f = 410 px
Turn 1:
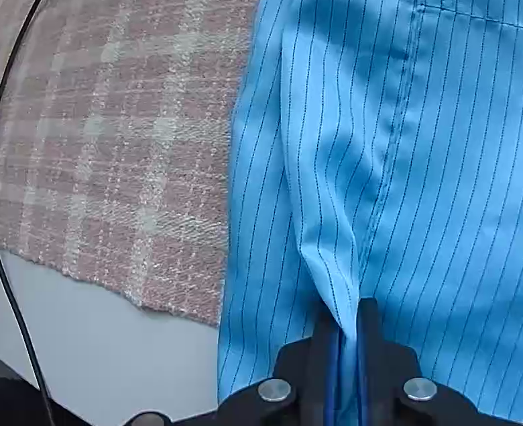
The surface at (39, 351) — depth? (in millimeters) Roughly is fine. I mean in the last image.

About 217 millimetres

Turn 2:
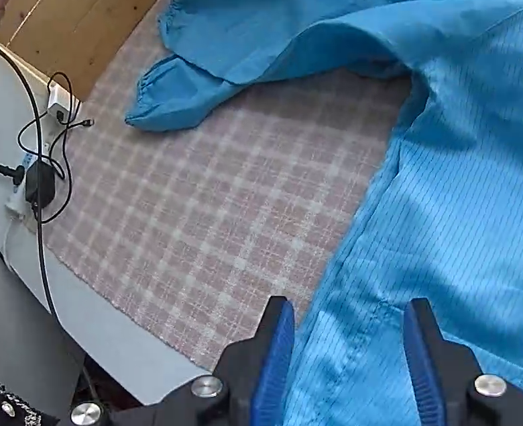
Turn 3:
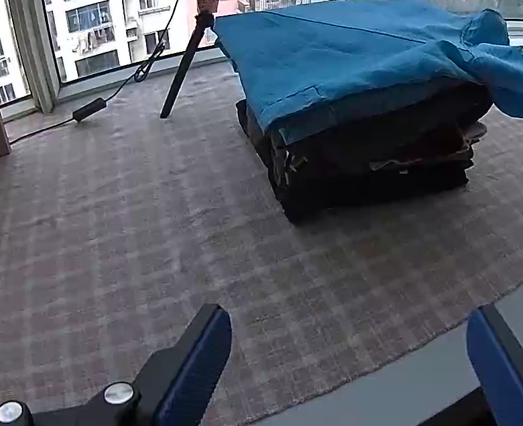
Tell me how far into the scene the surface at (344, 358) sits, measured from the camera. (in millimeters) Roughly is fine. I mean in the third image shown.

About 355 millimetres

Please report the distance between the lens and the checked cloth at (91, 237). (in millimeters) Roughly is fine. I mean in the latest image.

About 485 millimetres

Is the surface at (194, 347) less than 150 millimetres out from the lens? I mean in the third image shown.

Yes

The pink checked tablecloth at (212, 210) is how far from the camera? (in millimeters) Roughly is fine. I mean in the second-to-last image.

About 465 millimetres

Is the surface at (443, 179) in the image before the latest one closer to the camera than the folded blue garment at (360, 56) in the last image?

Yes

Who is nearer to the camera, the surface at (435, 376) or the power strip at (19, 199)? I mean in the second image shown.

The surface at (435, 376)

